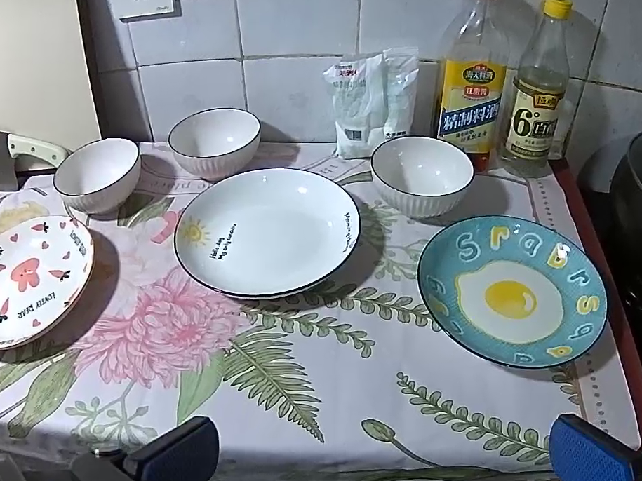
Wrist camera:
> Compute the depth of the white packet at pixel column 357, row 80 in camera coordinates. Report lengths in metres.
0.603
> checking depth order, the teal plate or the floral cloth at pixel column 353, row 419 nearer the camera?
floral cloth
> Measured side to side, is the teal plate larger than 0.4 m?
no
